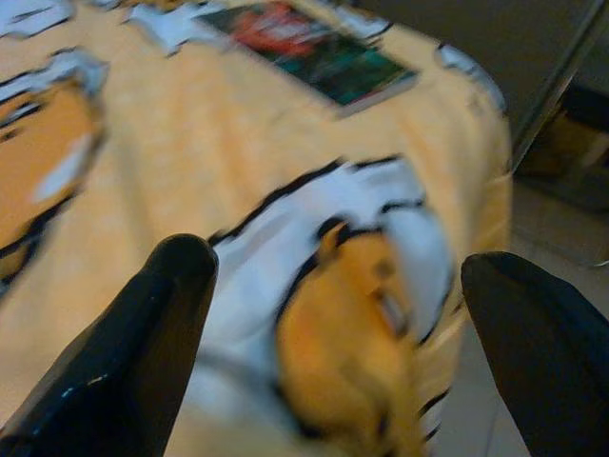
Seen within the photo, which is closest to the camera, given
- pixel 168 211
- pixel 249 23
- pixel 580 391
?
pixel 580 391

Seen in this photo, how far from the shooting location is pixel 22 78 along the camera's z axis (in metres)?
0.267

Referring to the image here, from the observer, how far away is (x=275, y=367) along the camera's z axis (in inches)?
6.85

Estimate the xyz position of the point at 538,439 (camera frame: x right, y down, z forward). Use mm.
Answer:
(44, 40, 74)

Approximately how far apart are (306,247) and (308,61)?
8.44 inches

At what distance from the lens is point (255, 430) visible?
0.492 ft

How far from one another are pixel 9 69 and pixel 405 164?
0.960ft

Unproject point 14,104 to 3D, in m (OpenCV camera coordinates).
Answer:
(-0.187, -0.079, 0.245)

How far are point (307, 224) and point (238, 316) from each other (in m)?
0.068

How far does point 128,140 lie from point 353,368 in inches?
7.32

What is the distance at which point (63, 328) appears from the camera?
0.507ft

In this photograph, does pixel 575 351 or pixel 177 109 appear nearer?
pixel 575 351

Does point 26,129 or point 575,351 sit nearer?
point 575,351

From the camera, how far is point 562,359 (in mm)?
66

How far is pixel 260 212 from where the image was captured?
0.216m

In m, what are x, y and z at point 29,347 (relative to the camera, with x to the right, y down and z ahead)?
(-0.106, 0.044, 0.146)

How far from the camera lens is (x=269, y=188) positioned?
0.228m

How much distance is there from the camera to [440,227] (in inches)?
11.24

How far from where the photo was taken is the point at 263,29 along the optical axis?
1.247 ft

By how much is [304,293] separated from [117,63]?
0.787ft

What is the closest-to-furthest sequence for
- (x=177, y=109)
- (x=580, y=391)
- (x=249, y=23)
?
(x=580, y=391)
(x=177, y=109)
(x=249, y=23)

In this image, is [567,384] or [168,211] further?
[168,211]

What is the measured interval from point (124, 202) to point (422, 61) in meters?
0.355
